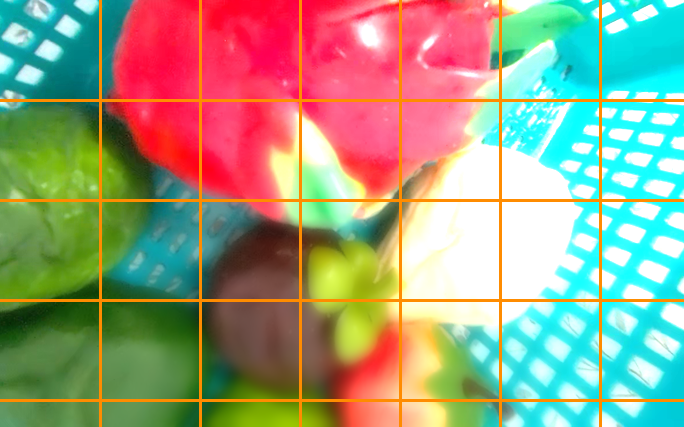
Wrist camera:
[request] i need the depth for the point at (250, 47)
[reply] roughly 0.093 m
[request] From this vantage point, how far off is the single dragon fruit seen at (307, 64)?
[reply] roughly 0.091 m
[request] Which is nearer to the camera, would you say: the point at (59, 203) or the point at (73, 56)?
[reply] the point at (59, 203)
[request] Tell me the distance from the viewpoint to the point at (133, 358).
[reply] roughly 0.140 m
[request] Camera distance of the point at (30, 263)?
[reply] roughly 0.115 m
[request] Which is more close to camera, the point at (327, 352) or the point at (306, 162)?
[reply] the point at (306, 162)
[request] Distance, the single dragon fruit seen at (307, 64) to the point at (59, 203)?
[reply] roughly 0.082 m
